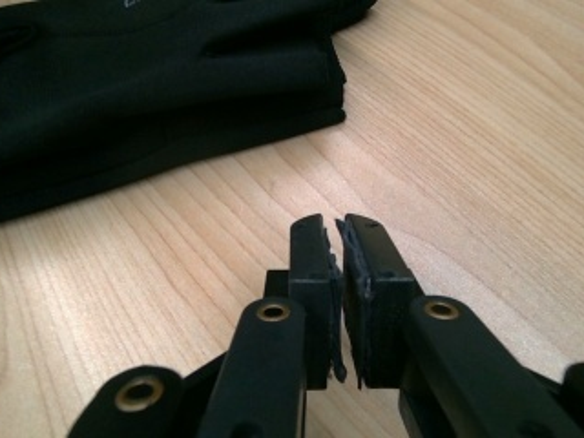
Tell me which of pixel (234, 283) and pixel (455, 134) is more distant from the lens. Pixel (455, 134)
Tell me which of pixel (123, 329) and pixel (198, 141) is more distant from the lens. Pixel (198, 141)
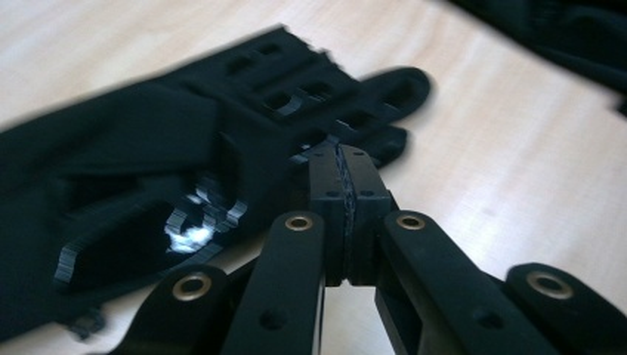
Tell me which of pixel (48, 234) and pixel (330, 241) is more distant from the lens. Pixel (48, 234)
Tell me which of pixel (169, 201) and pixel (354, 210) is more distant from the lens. Pixel (169, 201)
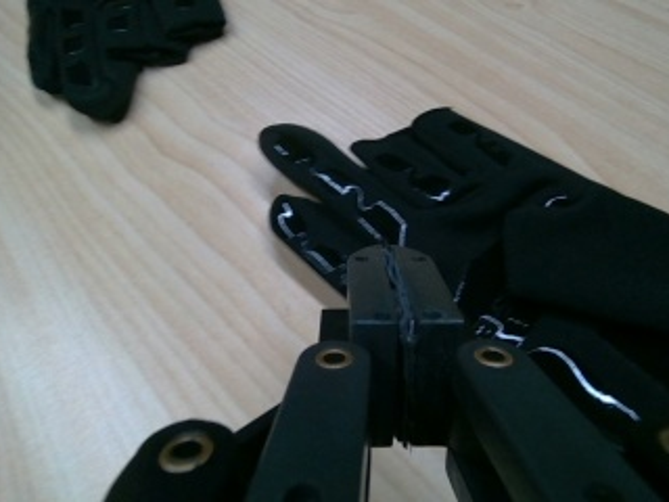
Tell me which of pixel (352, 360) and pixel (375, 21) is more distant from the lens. Pixel (375, 21)
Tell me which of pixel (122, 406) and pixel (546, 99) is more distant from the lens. Pixel (546, 99)
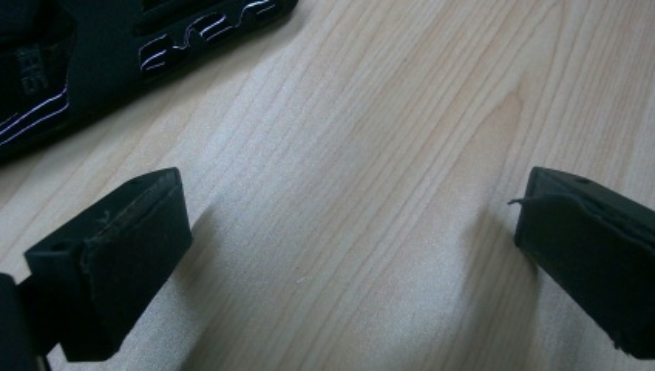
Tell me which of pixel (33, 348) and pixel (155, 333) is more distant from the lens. Pixel (155, 333)
